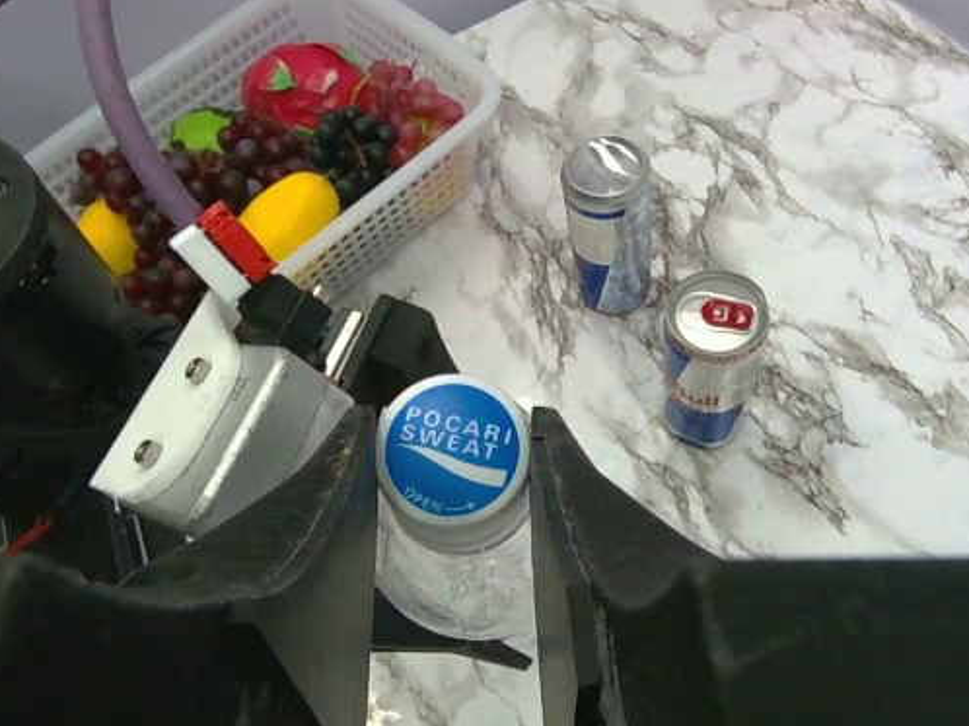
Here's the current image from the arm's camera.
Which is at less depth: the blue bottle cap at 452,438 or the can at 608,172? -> The blue bottle cap
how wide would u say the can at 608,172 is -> 5.0 centimeters
